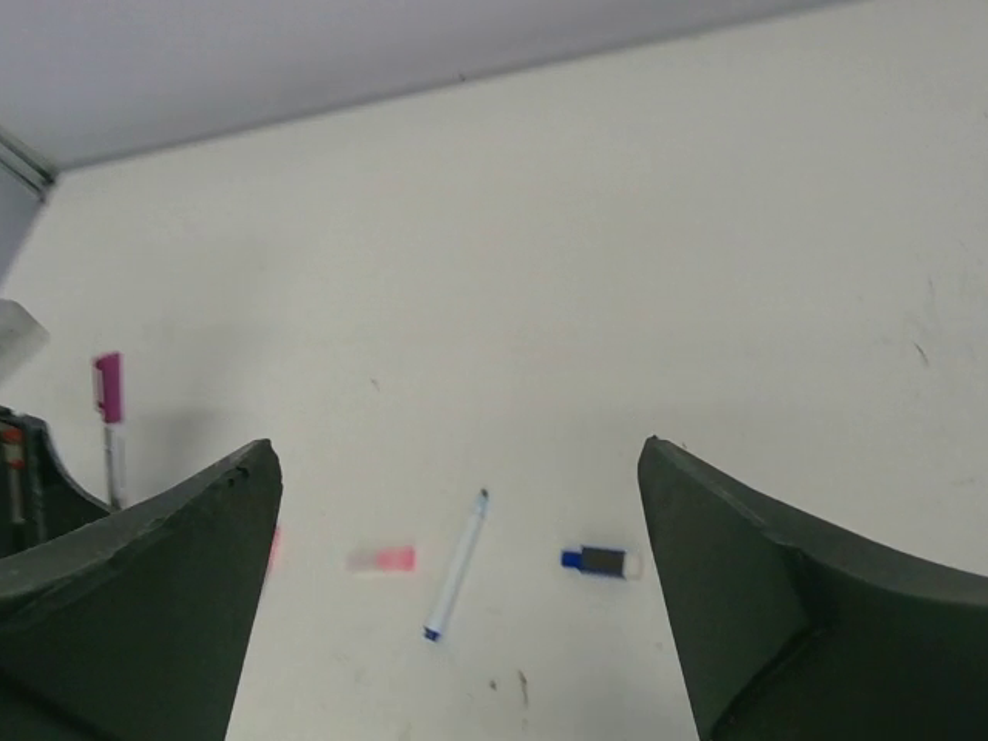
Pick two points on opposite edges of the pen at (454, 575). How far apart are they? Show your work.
True size ~ 8.6 cm
Edges: (429, 640), (488, 494)
Apparent size = sqrt((488 - 429)**2 + (640 - 494)**2) = 157 px
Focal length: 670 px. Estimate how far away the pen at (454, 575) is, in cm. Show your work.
Distance from the camera = focal length * true size / apparent size = 670 * 8.6 / 157 = 36.7 cm
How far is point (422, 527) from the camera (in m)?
0.394
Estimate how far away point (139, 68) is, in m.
0.634
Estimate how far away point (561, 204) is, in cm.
47.5
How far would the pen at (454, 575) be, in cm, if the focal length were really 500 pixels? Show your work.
Distance from the camera = focal length * true size / apparent size = 500 * 8.6 / 157 = 27.4 cm
